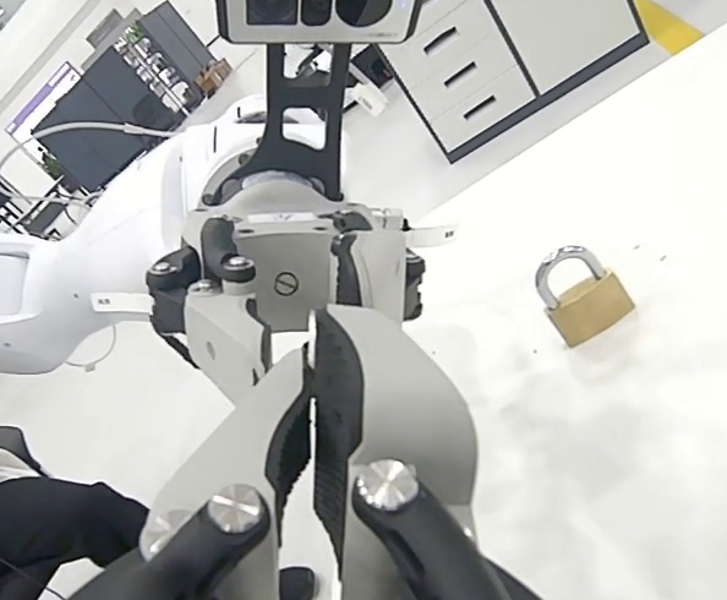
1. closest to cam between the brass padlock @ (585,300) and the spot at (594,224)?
The brass padlock @ (585,300).
